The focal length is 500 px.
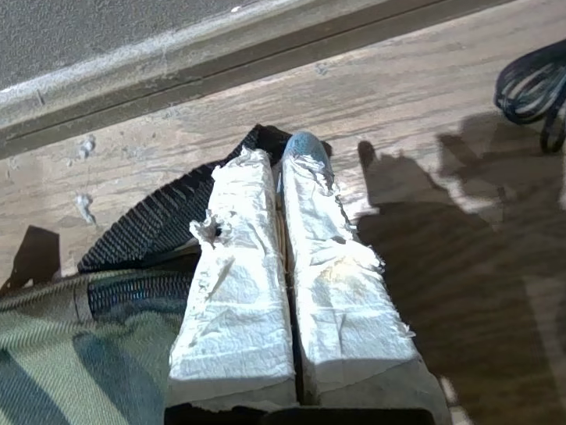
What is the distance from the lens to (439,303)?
12.57 inches

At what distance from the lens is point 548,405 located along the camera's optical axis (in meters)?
0.307

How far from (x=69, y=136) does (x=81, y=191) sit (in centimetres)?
4.4

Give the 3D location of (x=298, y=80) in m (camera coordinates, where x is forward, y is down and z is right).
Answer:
(0.333, -0.087, 0.010)

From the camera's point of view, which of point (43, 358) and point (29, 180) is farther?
point (29, 180)

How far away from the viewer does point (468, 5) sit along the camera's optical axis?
0.297m

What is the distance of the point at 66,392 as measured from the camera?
17.9cm

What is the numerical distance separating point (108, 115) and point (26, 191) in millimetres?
108

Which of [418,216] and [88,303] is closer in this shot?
[88,303]

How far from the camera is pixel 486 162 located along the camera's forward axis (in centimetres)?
31.1

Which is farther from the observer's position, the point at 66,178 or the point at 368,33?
the point at 66,178

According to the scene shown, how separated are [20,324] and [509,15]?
0.995 ft

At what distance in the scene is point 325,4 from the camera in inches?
10.57

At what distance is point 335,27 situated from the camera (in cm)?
29.3

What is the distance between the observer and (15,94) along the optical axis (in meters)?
0.304

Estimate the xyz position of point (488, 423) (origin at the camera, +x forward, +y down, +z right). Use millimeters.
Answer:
(314, 125, 121)

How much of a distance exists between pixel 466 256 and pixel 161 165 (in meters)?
0.212

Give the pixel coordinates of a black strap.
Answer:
(154,219)
